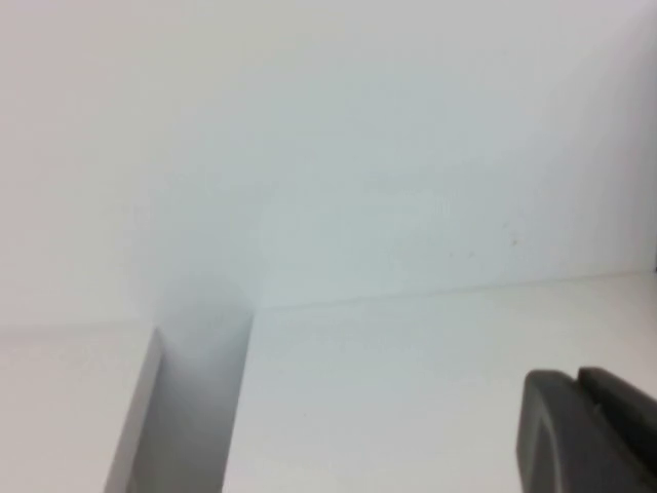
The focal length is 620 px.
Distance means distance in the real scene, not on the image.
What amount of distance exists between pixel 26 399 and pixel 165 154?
0.25 meters

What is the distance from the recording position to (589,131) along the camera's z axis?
57.0cm

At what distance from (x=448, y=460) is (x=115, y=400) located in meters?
0.29

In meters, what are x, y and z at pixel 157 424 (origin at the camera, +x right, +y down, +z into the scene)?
(-0.187, 0.190, 0.697)

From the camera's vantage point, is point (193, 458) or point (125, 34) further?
point (193, 458)

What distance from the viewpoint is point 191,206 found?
0.59 metres

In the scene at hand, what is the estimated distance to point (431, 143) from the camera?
1.870 ft

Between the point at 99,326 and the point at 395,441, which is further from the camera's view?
the point at 99,326

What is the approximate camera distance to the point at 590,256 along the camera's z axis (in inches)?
24.50

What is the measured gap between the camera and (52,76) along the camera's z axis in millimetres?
531

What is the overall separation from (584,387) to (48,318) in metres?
0.63

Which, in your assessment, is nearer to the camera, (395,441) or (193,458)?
(395,441)

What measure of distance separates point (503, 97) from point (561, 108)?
0.05 m

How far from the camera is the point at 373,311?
62.1 cm

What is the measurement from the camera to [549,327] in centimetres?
56.3

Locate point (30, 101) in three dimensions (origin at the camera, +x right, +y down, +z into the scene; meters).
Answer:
(-0.254, -0.133, 0.539)

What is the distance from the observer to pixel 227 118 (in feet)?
1.80

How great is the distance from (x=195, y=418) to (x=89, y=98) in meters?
0.36

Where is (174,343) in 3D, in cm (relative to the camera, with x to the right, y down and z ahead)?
(-15.8, 9.3, 65.2)

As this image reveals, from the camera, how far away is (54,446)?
49.4 cm

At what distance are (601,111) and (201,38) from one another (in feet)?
1.17
